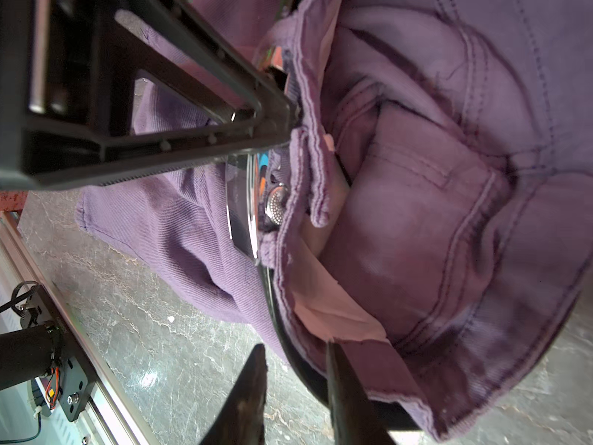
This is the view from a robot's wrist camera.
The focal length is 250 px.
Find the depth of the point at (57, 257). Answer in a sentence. It's about 39.8 centimeters away.
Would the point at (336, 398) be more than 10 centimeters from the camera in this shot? No.
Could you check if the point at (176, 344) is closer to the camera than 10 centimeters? No.
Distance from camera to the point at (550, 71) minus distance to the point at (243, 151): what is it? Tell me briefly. Around 2.1 centimeters deeper.
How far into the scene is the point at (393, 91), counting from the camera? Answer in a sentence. I'd say 14.4 centimeters.
